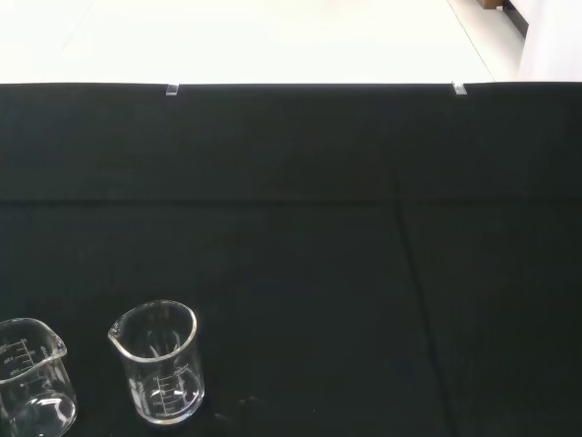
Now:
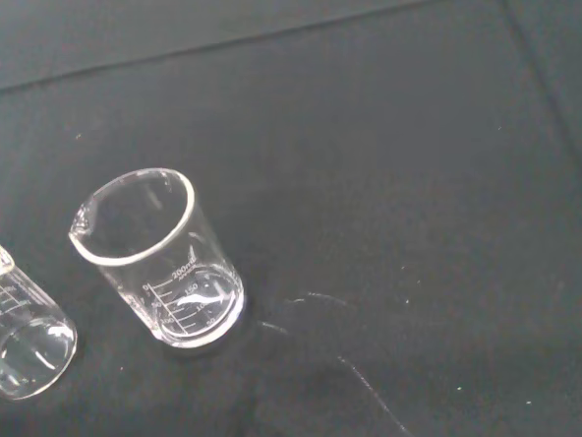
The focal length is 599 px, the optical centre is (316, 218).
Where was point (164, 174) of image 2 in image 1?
[179, 306]
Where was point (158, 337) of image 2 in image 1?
[142, 414]
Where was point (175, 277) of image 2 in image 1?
[174, 374]
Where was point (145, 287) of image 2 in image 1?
[154, 379]
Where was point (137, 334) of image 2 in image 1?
[123, 411]
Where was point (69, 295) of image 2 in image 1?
[71, 376]
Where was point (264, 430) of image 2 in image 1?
out of view
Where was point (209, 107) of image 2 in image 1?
[187, 248]
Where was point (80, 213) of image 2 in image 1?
[116, 323]
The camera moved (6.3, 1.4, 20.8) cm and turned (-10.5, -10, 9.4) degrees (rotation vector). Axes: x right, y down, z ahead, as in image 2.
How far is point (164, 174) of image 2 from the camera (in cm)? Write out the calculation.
Same point in image 1: (179, 306)
Lens distortion: small
Without the rotation = (179, 306) rotated by (10.5, 10, -9.4) degrees = (293, 207)
Disparity in x = 293 - 164 = 129 px
Pixels from centre = 293 - 316 = -23 px
Depth = (focal length × move right - pixels from centre × move ahead) / disparity = (599 × 6.3 - (-23) × 20.8) / 129 = (3773.7 - (-478.4)) / 129 = 4252.1 / 129 = 33.0 cm
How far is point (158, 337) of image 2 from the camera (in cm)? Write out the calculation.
Same point in image 1: (142, 414)
Lens distortion: small
Without the rotation = (142, 414) rotated by (10.5, 10, -9.4) degrees = (279, 310)
Disparity in x = 279 - 158 = 121 px
Pixels from centre = 279 - 316 = -37 px
Depth = (focal length × move right - pixels from centre × move ahead) / disparity = (599 × 6.3 - (-37) × 20.8) / 121 = (3773.7 - (-769.6)) / 121 = 4543.3 / 121 = 37.5 cm
